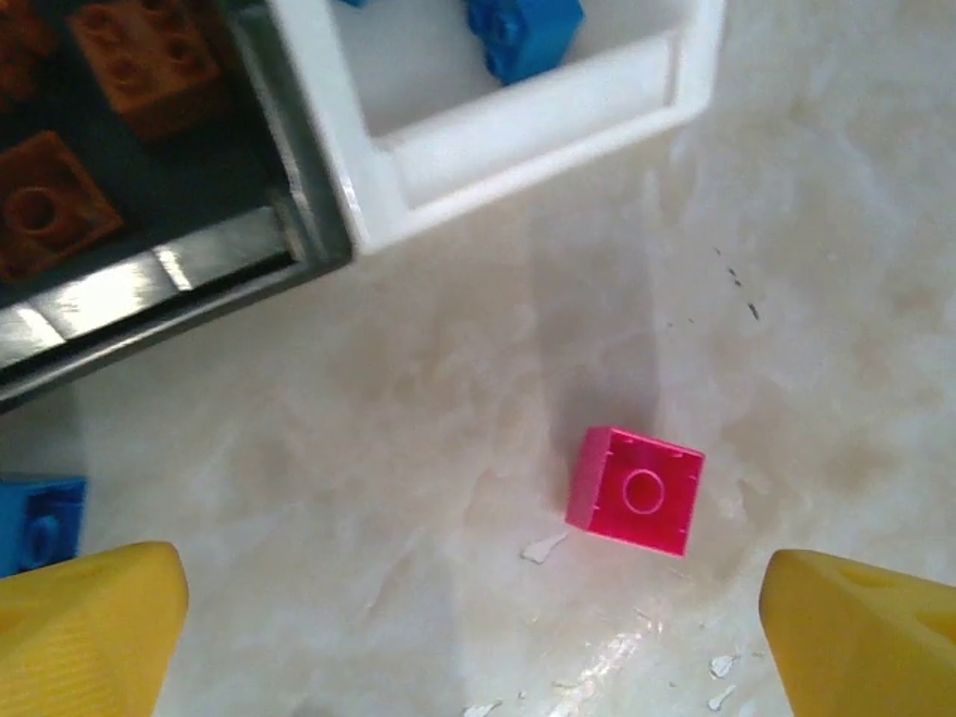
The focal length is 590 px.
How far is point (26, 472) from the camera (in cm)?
16.7
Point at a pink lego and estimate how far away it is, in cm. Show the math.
Position in the image: (635, 484)
Edges: (575, 472), (693, 505)
Apparent size = sqrt((693 - 575)^2 + (505 - 472)^2) = 123 px
Real size: about 3.6 cm
Distance = focal length * real size / apparent size = 590 * 3.6 / 123 = 17.3 cm
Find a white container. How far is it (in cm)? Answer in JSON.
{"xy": [426, 141], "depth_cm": 15.1}
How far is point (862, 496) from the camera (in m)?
0.21
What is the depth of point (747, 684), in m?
0.19
